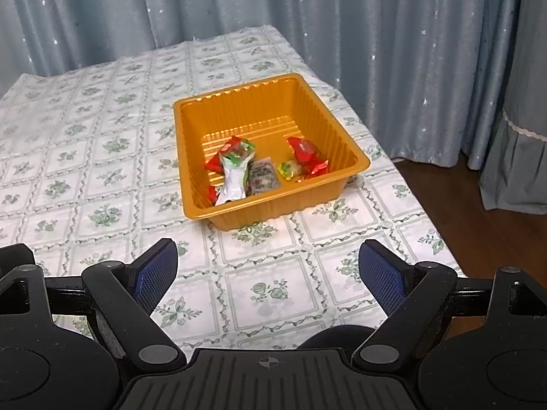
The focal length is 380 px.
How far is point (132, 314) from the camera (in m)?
0.069
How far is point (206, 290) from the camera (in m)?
0.390
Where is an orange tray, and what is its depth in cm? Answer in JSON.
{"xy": [273, 109], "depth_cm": 63.5}
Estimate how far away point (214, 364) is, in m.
0.054
